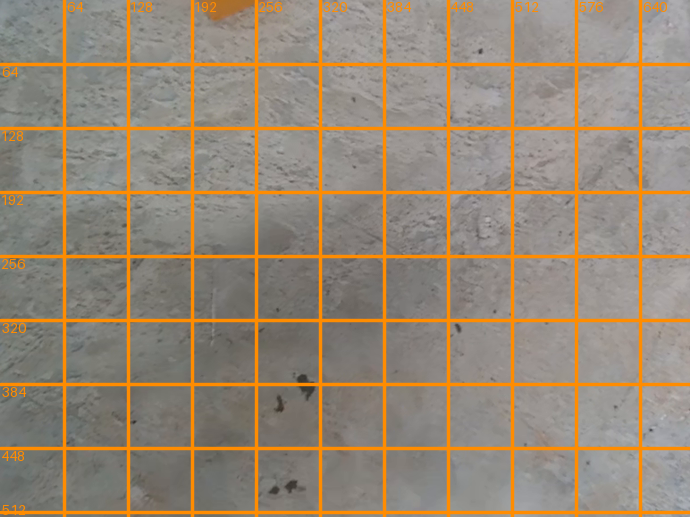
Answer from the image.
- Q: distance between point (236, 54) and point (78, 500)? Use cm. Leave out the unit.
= 12.7
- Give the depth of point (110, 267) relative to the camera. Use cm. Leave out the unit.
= 18.2
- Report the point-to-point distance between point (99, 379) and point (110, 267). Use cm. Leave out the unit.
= 2.9
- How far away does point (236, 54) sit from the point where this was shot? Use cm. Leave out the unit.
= 19.7
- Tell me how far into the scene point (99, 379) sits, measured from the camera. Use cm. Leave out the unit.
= 17.7
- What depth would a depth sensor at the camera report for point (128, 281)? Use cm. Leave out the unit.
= 18.2
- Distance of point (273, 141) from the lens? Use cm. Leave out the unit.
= 19.3
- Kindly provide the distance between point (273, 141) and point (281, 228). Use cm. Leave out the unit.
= 2.7
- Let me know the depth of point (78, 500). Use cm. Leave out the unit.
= 17.2
